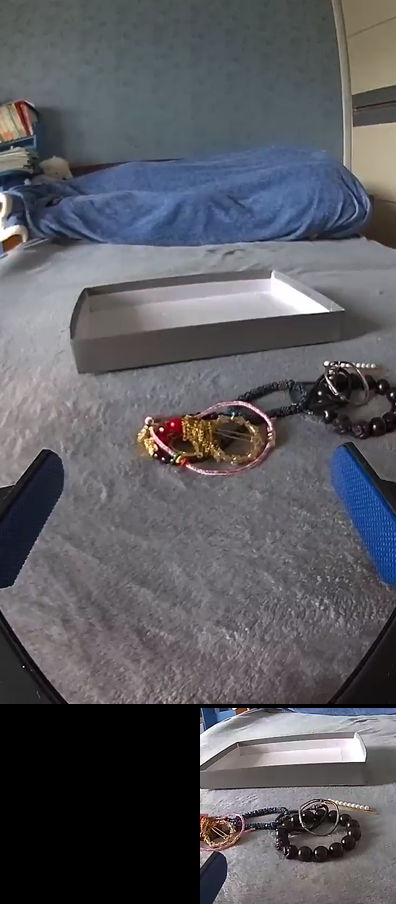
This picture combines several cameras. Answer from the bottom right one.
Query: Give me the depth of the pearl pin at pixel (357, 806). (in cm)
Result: That's 25.9 centimetres.
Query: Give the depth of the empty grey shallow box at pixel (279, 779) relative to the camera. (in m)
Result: It's about 0.327 metres away.
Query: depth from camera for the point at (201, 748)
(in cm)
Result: The point at (201, 748) sits about 63.6 centimetres away.
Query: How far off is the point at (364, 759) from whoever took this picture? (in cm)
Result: About 29.9 centimetres from the camera.
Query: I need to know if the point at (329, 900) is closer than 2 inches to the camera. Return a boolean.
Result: false
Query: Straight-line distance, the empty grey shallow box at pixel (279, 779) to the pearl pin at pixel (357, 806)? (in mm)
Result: My estimate is 130 millimetres.
